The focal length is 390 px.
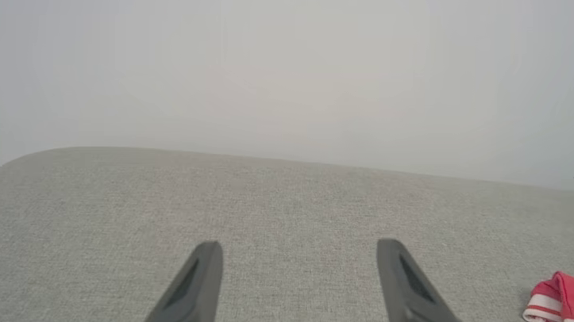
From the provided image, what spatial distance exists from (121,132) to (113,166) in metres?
0.226

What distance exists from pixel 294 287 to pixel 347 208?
114 millimetres

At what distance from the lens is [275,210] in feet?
1.126

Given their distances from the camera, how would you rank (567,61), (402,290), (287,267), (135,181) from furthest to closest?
(567,61)
(135,181)
(287,267)
(402,290)

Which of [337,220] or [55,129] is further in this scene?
[55,129]

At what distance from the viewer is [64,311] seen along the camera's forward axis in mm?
241

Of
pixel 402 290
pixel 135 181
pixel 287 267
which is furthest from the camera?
pixel 135 181

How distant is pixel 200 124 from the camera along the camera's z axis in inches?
24.19

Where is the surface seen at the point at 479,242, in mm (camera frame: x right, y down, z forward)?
(167, 70, 315)

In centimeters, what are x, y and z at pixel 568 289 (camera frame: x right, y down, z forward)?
(18.4, 8.3, 23.0)

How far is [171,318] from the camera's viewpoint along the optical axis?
3.02 inches

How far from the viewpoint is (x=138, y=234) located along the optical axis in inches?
12.20

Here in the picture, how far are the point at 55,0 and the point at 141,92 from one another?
159mm

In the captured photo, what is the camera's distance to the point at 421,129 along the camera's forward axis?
0.610m

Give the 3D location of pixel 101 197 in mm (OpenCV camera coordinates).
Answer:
(-173, 34, 361)

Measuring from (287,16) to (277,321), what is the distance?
0.431 meters

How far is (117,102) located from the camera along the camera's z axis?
60.3 centimetres

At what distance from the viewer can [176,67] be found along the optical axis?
0.576 meters

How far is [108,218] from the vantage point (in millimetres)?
330

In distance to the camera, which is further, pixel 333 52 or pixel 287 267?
pixel 333 52

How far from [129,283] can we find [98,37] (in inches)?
16.81

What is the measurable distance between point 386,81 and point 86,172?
1.380 ft
